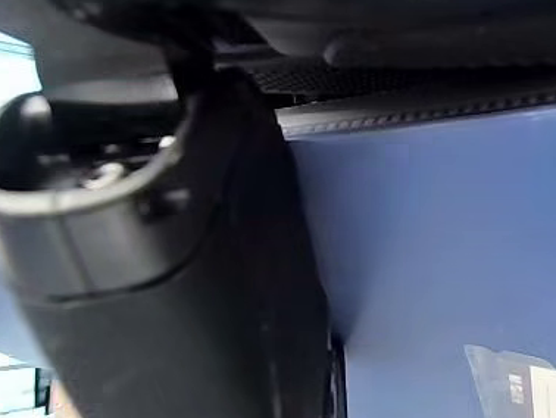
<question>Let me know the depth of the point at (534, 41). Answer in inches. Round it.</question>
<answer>2 inches</answer>
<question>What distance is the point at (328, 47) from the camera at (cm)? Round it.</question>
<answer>6 centimeters</answer>
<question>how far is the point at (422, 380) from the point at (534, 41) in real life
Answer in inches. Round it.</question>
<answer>3 inches</answer>
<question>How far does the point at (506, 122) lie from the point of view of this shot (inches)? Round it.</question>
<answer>2 inches</answer>
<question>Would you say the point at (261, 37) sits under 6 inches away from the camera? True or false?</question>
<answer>true</answer>
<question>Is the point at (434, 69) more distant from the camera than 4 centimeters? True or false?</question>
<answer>true</answer>
